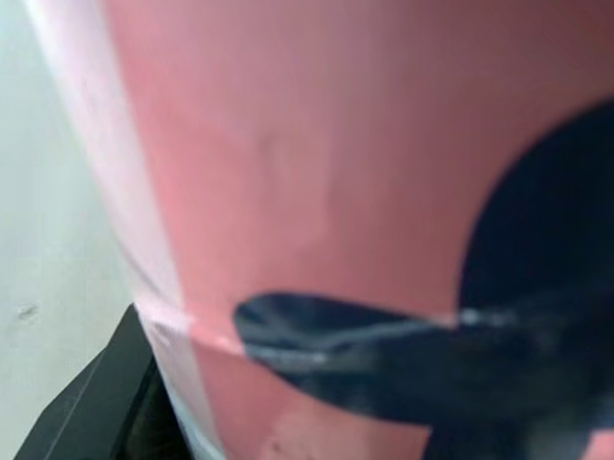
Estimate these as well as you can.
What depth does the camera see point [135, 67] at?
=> Looks like 50mm.
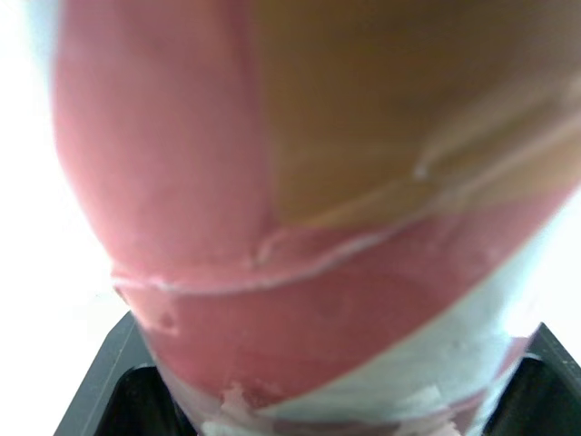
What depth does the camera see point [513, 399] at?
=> Looks like 61mm.
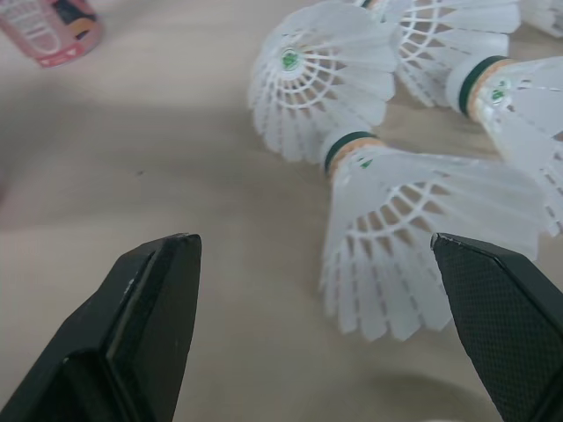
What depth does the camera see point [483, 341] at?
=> Looks like 76mm.
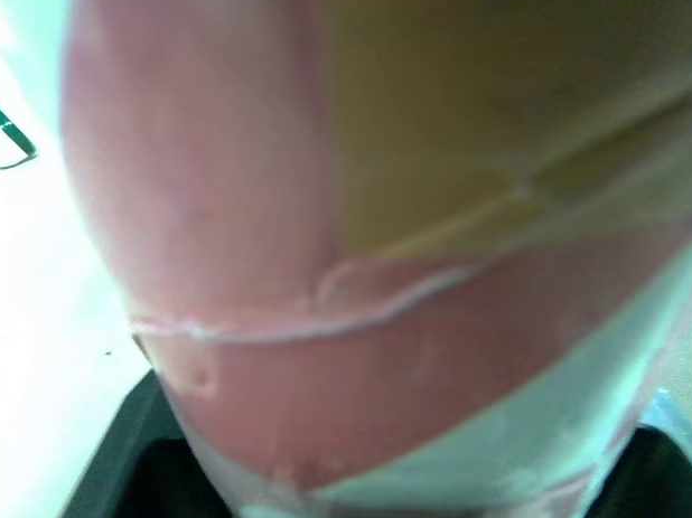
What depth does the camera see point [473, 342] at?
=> Looks like 62mm.
